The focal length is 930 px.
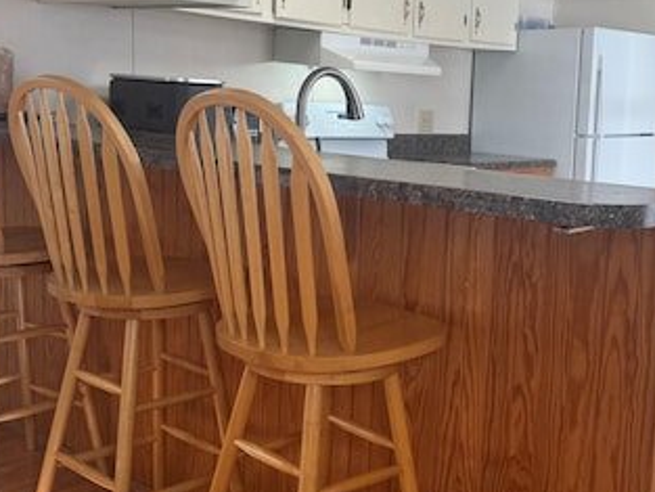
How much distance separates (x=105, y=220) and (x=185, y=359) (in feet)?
1.59

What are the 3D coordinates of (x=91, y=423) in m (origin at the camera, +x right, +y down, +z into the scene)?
(-0.66, 0.50, 2.69)

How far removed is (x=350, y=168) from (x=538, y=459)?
713 mm

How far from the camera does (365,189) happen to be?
1775 millimetres

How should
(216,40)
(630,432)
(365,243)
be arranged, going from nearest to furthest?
(630,432), (365,243), (216,40)

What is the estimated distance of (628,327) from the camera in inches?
63.5

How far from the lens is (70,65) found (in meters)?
3.38

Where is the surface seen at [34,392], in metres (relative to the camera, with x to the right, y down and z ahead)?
(-0.94, 0.47, 3.10)

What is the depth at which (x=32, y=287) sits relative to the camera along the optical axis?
313 centimetres

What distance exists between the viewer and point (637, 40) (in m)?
4.82

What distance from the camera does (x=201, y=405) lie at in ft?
8.22

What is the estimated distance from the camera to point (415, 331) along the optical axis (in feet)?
5.84

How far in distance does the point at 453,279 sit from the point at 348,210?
314mm

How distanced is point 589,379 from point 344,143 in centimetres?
249

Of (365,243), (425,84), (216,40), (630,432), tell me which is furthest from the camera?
(425,84)

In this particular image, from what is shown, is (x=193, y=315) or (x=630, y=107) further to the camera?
(x=630, y=107)

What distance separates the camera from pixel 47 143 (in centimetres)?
202

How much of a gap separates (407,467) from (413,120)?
124 inches

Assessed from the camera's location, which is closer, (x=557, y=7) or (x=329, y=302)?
(x=329, y=302)

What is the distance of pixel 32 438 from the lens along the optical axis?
3.00m

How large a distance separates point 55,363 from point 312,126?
55.8 inches

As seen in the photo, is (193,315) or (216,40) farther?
(216,40)

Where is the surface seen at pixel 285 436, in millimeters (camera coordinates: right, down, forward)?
(-90, 420, 2078)
